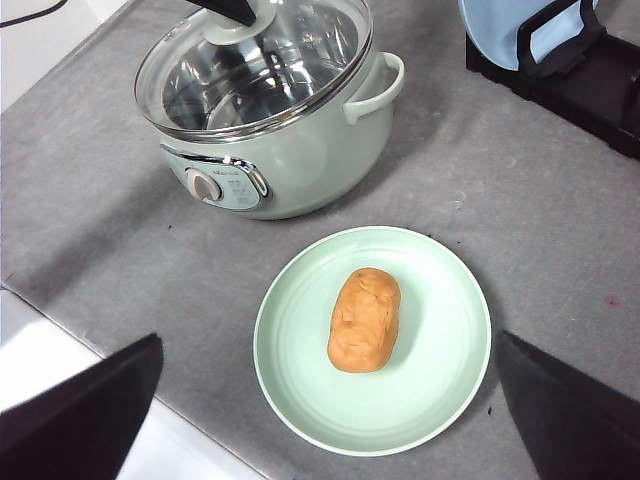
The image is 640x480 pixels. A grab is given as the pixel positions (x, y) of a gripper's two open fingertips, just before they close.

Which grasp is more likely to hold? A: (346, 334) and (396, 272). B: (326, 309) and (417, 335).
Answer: B

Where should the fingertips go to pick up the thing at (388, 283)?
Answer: [[326, 320], [413, 328]]

